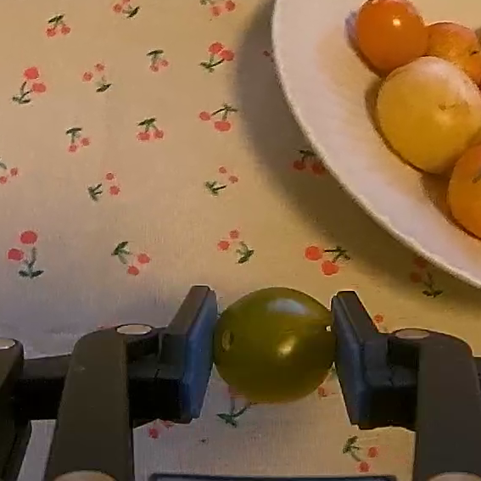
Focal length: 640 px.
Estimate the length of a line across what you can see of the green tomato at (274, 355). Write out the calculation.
Physical size: about 2.8 cm
Edge pixels: (274, 287), (274, 404)
Size in the image = 404 - 287 = 117 px
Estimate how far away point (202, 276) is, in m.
0.221
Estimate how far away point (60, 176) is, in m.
0.230
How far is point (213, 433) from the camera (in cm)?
18.8
